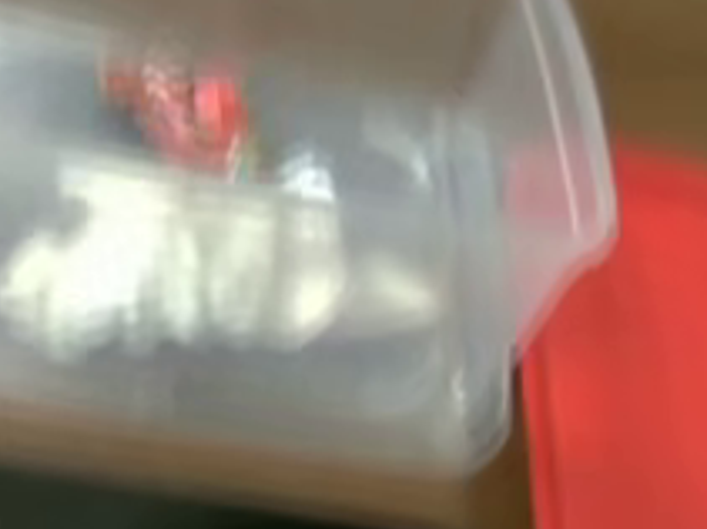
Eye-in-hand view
Operator: does the point at x=628, y=118 sit closer to the lens than the point at x=132, y=279 does
Reply YES or NO.
Robot: NO
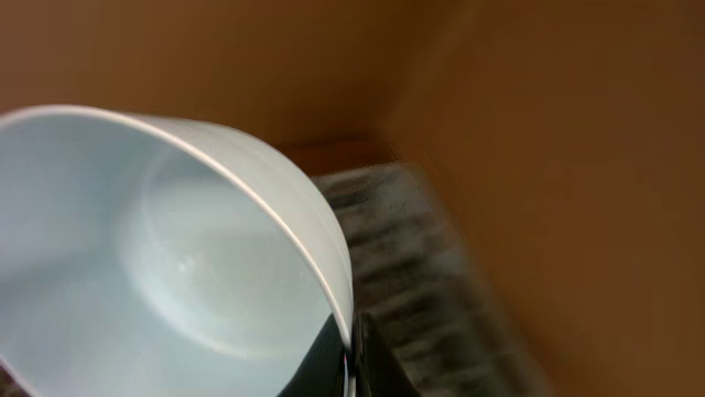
Operator: does the point at x=54, y=141 sit closer to the lens than the point at x=143, y=245 does
Reply YES or NO.
Robot: YES
